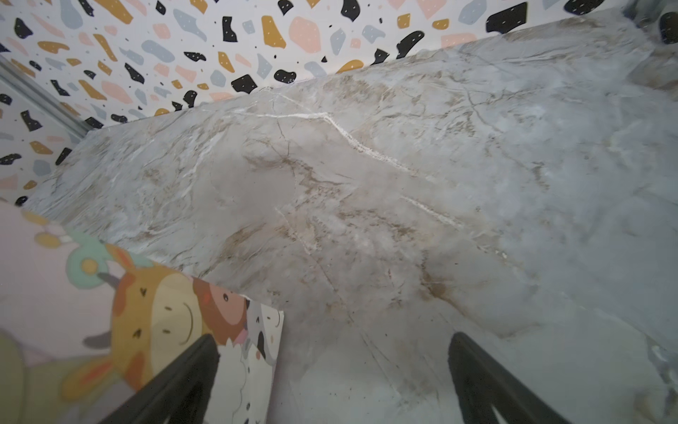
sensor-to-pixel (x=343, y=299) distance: 0.22 meters.
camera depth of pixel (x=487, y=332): 0.18 meters.
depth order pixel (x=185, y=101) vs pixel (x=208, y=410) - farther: Pixel (x=185, y=101).
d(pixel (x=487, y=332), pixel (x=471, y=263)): 0.05 meters.
